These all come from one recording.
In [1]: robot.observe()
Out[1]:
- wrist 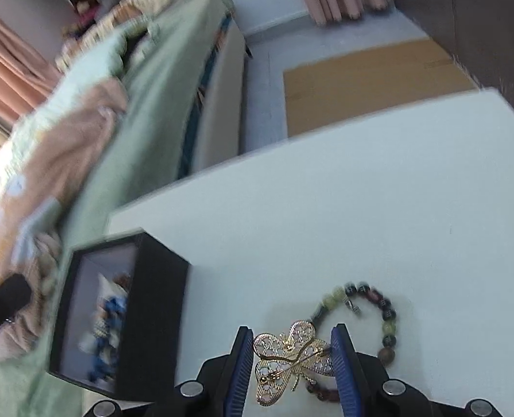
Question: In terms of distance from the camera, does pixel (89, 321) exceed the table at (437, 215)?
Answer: Yes

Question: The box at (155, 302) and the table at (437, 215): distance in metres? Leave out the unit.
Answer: 0.202

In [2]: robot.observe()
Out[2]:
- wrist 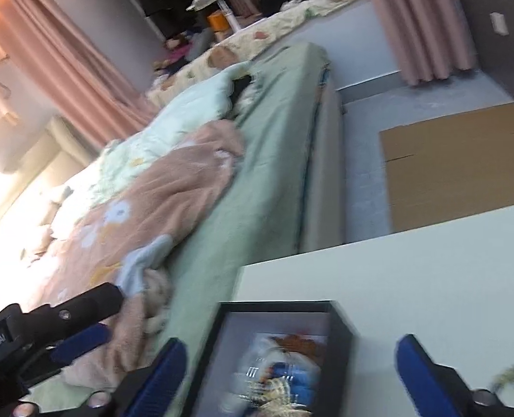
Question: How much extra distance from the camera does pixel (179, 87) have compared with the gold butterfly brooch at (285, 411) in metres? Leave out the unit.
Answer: 1.658

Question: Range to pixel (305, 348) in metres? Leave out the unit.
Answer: 0.214

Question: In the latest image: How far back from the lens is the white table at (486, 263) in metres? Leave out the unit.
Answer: 0.189

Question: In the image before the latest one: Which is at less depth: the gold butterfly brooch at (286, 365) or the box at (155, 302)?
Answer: gold butterfly brooch

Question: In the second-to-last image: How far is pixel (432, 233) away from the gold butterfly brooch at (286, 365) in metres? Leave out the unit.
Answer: 0.121

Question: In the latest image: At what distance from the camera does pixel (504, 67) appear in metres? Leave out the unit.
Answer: 0.866

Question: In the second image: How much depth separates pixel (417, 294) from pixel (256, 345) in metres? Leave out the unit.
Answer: 0.043

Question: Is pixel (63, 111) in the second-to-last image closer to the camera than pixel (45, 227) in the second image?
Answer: Yes

